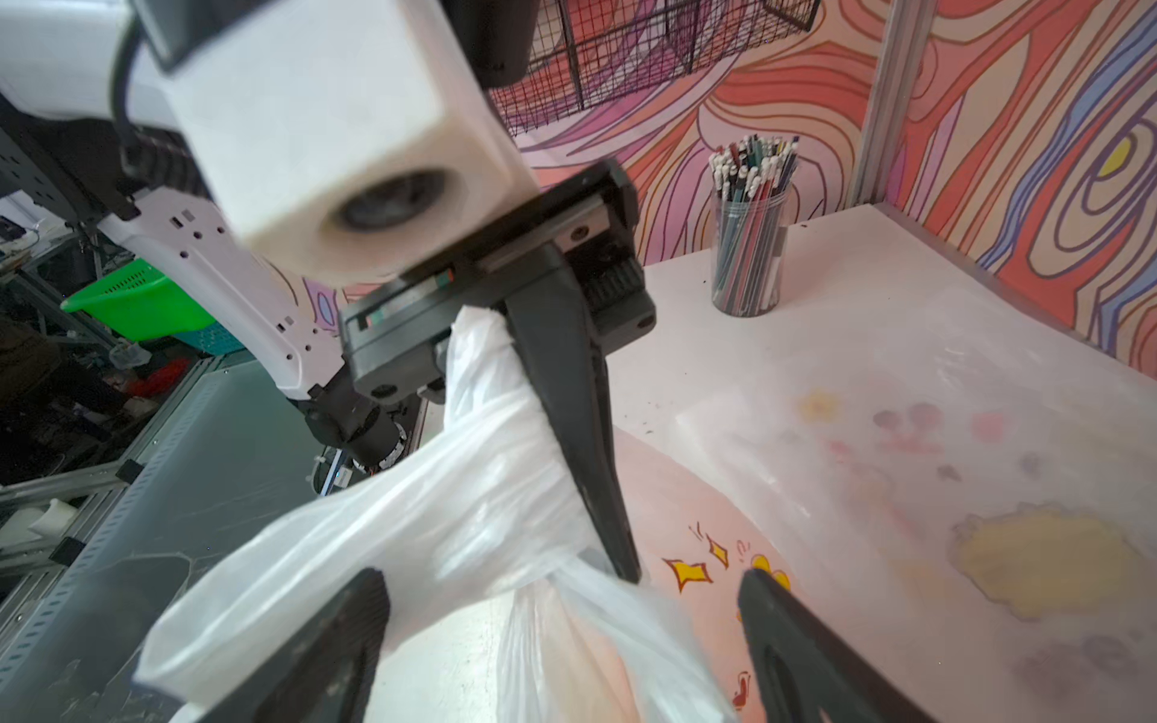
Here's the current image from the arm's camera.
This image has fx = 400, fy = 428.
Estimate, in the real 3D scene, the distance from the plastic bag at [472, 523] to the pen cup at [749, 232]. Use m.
Approx. 0.462 m.
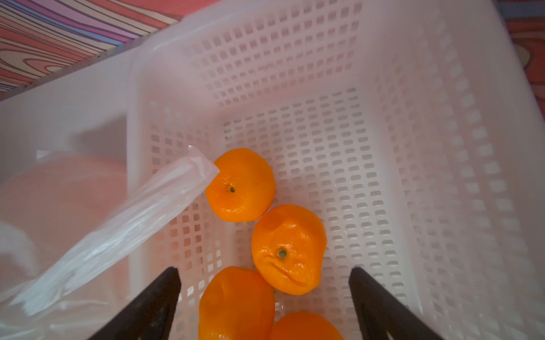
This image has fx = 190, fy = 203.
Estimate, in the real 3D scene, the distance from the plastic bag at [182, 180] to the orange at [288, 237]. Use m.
Approx. 0.103 m.
